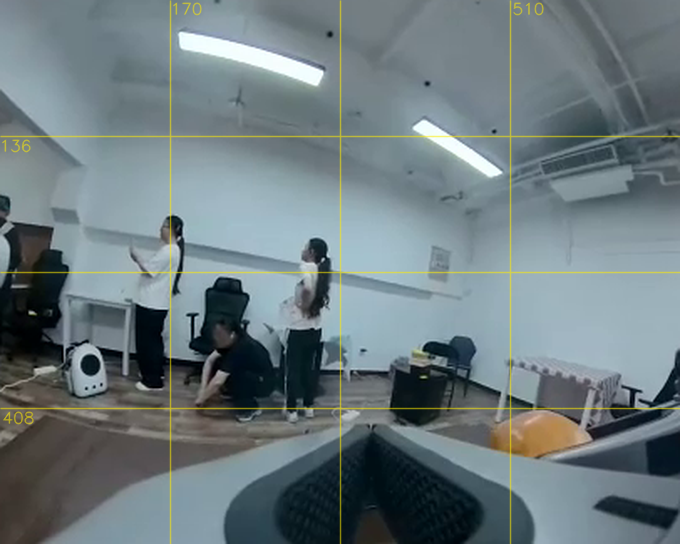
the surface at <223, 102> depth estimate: 3.0 metres
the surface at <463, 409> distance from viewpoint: 2.7 metres
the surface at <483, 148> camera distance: 3.2 metres
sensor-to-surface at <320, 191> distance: 3.7 metres
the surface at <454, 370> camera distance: 3.0 metres
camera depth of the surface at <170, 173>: 3.0 metres
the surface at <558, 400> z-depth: 2.4 metres
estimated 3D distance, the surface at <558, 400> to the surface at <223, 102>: 6.0 metres
